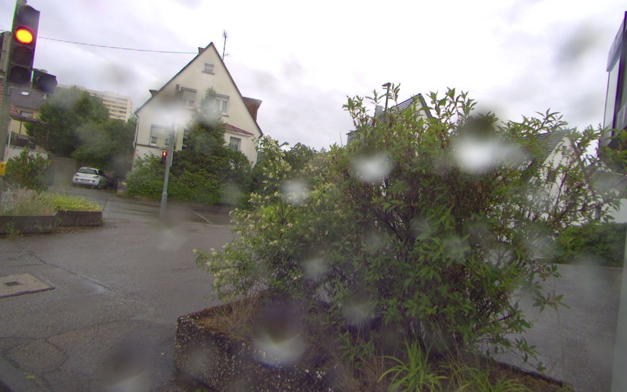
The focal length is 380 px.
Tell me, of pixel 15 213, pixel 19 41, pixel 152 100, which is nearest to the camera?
pixel 19 41

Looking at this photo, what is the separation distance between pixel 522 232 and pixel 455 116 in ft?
2.51

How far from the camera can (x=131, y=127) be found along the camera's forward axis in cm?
3109

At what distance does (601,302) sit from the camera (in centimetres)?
626

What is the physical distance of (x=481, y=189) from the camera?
190cm

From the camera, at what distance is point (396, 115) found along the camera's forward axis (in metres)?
2.46

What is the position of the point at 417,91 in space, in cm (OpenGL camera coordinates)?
(66, 64, -241)

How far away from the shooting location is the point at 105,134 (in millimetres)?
29669

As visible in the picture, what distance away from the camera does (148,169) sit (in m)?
24.7

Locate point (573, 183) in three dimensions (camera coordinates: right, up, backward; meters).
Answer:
(1.47, 0.07, -2.11)

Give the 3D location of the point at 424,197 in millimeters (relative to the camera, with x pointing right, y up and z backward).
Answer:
(644, -8, -2190)

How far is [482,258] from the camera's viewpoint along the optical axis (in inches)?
78.6

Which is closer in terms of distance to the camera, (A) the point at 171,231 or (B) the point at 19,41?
(B) the point at 19,41

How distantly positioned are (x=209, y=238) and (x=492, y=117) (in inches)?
323

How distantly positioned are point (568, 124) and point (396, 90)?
1207 mm

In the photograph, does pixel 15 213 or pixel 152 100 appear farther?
pixel 152 100

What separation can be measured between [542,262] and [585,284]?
6858 mm

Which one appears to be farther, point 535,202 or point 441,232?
point 535,202

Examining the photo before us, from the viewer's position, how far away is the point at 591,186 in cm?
197

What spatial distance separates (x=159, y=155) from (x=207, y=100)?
501 cm

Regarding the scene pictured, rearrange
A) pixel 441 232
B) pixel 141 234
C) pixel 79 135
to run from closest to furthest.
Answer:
pixel 441 232
pixel 141 234
pixel 79 135

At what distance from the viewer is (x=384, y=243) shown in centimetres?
262

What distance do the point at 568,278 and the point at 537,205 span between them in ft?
1.90
